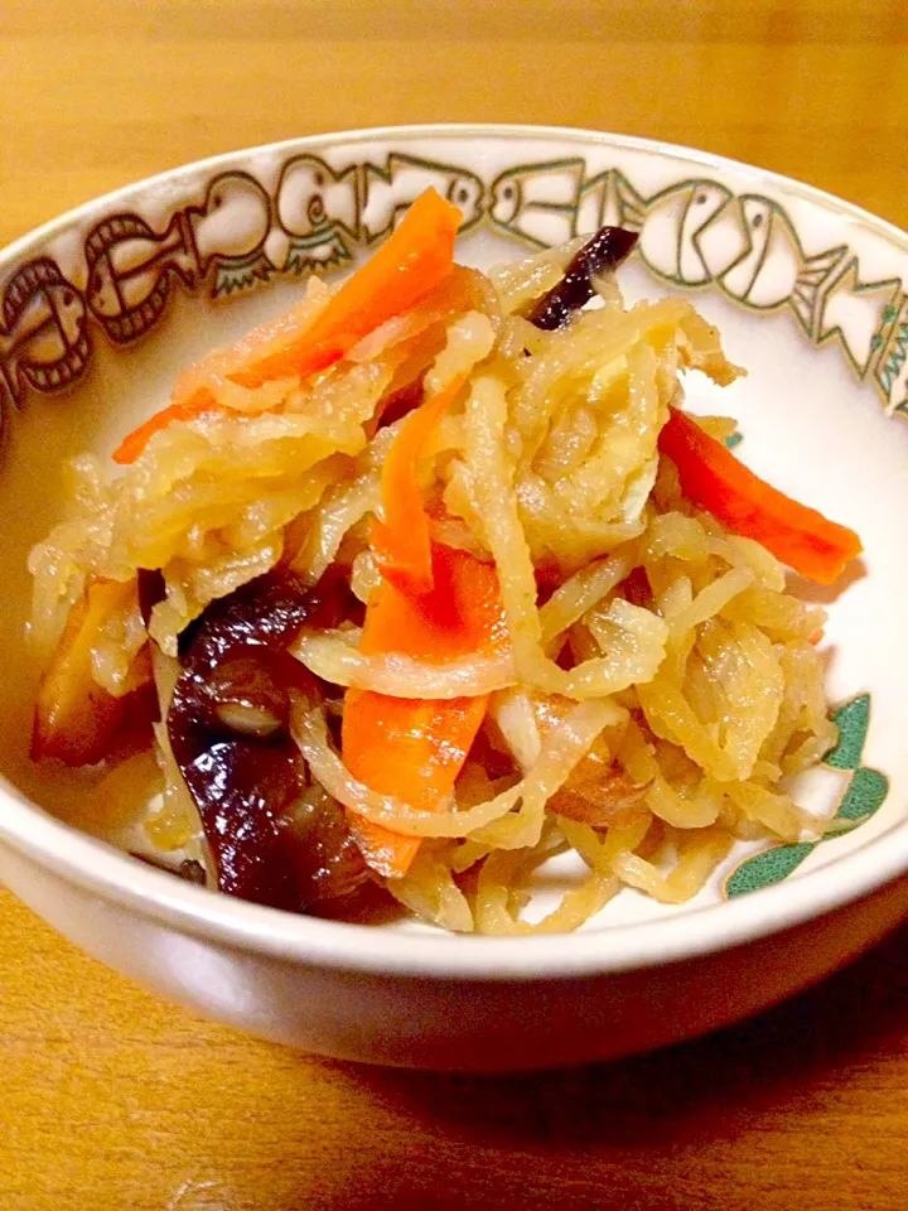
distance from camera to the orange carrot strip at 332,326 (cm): 18.1
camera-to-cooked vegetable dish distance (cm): 17.4
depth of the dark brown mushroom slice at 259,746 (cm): 17.1
